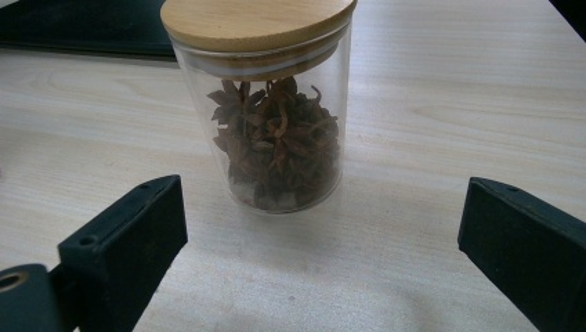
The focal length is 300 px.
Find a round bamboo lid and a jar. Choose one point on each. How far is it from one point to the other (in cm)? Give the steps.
Round bamboo lid: at (219, 25), depth ≈ 8.9 cm
Jar: at (263, 49), depth ≈ 8.5 cm
Gap across the image ≈ 1.6 cm
Depth gap = 8.9 - 8.5 = 0.4 cm
Distance = √(gap across the image² + depth gap²) = √(1.6² + 0.4²) = 1.6 cm
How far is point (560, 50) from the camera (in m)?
0.225
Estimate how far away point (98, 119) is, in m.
0.210
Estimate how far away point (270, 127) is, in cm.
10.8
